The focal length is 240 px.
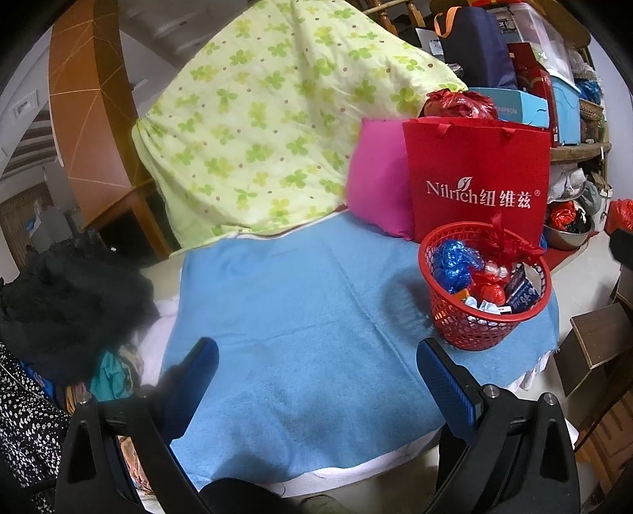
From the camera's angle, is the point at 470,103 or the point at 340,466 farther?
the point at 470,103

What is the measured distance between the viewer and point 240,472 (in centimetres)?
28.6

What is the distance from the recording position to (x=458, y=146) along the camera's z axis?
1.215 feet

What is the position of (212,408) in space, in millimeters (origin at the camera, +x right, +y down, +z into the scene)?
(-201, 267, 388)

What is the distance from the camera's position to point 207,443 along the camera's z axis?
1.067ft

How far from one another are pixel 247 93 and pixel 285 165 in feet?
1.418

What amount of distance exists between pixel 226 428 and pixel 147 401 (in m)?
0.385

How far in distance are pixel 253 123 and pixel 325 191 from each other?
0.488 m

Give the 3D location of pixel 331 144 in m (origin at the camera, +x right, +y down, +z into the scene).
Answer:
(0.070, -0.577, 1.000)

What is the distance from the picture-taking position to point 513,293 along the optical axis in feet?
0.985

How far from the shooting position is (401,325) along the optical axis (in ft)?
1.406

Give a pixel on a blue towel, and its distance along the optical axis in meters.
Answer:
(300,316), 0.534 meters

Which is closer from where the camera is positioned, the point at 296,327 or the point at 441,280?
the point at 441,280

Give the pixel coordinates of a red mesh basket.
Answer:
[467, 332]

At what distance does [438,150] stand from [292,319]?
19.25 inches

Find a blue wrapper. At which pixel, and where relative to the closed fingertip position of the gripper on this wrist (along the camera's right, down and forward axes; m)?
(453, 262), offset (0.233, -0.049, 0.233)

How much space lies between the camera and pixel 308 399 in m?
0.366

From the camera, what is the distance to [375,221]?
0.731 m

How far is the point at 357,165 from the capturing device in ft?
2.512
